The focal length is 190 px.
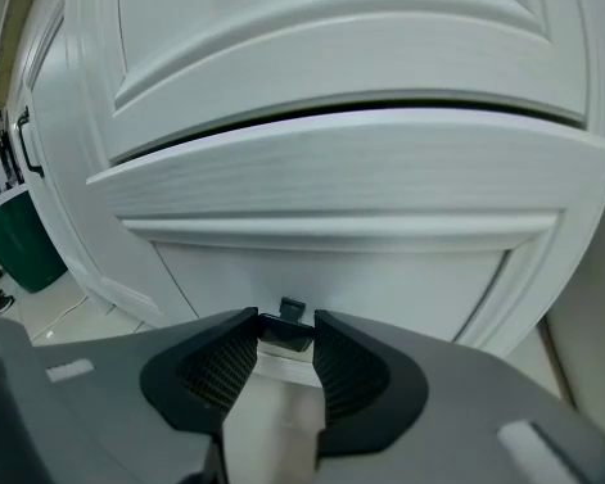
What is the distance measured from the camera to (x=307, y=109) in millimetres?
69

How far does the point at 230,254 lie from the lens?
12.9cm

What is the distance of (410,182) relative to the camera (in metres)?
0.074

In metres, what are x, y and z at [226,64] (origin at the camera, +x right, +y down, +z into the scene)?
(-0.032, -0.075, 0.059)

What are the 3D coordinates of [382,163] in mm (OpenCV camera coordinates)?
(32, -31, 71)

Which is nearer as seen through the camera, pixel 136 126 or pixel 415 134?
pixel 415 134

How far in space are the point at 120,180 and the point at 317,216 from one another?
14.7 centimetres

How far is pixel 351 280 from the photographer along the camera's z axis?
0.385 feet

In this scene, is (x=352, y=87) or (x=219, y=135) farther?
(x=219, y=135)

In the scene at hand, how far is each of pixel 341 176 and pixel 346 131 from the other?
1.9 cm

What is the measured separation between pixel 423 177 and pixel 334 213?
1.66 inches

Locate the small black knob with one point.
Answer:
[289, 312]

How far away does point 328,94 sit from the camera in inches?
2.43

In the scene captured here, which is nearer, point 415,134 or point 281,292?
point 415,134

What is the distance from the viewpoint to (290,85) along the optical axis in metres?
0.062

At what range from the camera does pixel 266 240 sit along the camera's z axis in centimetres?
10.7

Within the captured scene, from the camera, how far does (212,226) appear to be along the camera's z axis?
10.9 centimetres

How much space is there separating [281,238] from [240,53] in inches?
3.53
